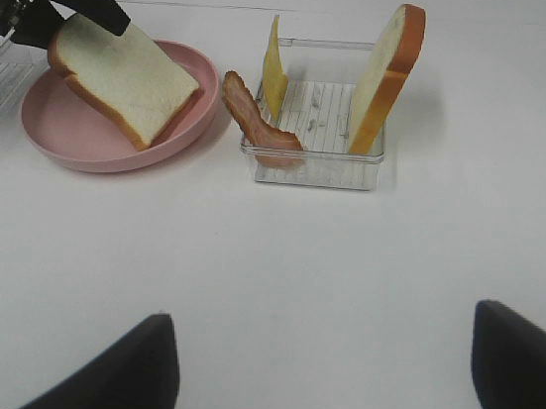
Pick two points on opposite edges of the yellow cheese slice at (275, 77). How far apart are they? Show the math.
Physical size ≈ 10.7 cm
Edges: (275, 15), (275, 120)
Size in pixels = 120 - 15 = 105 px
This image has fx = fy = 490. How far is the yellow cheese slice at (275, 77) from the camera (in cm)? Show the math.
Distance = focal length × physical size / size in pixels = 490 × 10.7 / 105 = 49.9 cm
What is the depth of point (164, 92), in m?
0.531
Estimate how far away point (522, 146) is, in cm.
50.8
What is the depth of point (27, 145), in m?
0.516
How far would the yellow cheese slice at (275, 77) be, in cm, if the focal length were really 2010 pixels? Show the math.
Distance = focal length × physical size / size in pixels = 2010 × 10.7 / 105 = 204.8 cm
